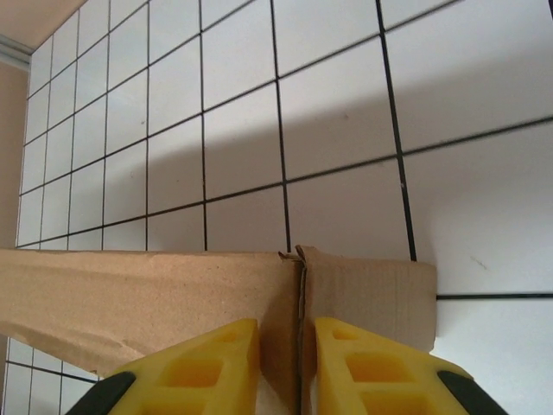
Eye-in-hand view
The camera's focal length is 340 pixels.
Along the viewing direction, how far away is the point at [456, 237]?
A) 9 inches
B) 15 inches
A
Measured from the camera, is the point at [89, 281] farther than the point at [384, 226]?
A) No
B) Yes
A
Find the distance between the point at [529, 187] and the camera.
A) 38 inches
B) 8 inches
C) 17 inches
B
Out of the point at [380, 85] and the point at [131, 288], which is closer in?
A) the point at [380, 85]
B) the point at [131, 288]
B
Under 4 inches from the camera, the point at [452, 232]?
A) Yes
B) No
B
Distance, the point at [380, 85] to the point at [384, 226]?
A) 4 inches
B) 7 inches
A
